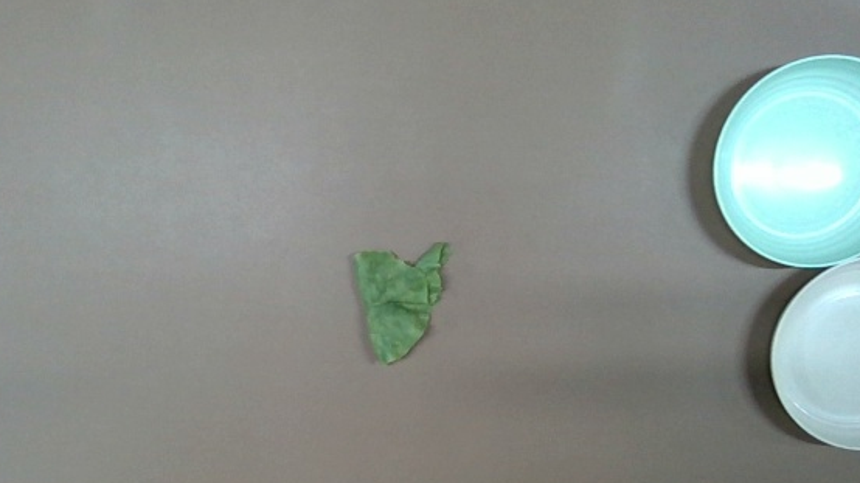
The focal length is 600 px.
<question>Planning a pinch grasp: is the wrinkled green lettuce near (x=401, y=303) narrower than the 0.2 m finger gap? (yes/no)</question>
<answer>Yes.</answer>
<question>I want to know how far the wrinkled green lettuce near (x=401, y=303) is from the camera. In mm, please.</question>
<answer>Approximately 620 mm.</answer>
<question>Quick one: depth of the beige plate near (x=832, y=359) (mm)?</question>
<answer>Approximately 616 mm.</answer>
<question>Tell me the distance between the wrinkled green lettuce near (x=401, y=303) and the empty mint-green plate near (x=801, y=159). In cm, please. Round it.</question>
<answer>Approximately 42 cm.</answer>
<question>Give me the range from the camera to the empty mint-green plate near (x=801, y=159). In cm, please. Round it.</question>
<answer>Approximately 59 cm.</answer>
